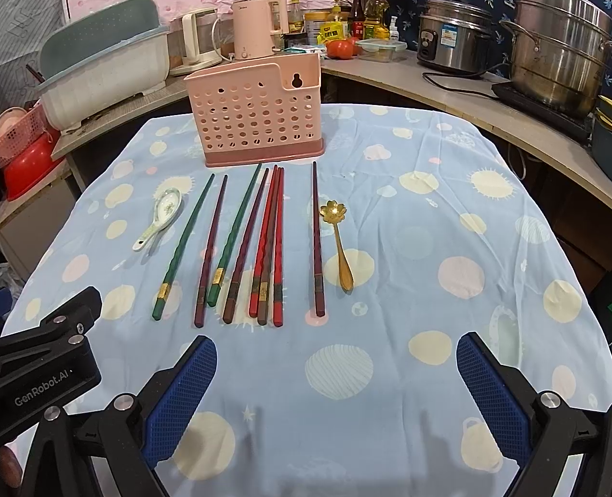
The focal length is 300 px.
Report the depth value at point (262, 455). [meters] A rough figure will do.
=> Approximately 0.16 meters.
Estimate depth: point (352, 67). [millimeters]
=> I'd say 769 millimeters.
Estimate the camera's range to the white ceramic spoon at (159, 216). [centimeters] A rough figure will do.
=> Its depth is about 35 centimeters.
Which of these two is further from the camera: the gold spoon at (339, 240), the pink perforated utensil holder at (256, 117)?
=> That would be the pink perforated utensil holder.
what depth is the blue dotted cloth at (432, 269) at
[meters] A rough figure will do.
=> The blue dotted cloth at (432, 269) sits about 0.26 meters away.
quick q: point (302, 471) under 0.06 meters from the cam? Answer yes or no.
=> no
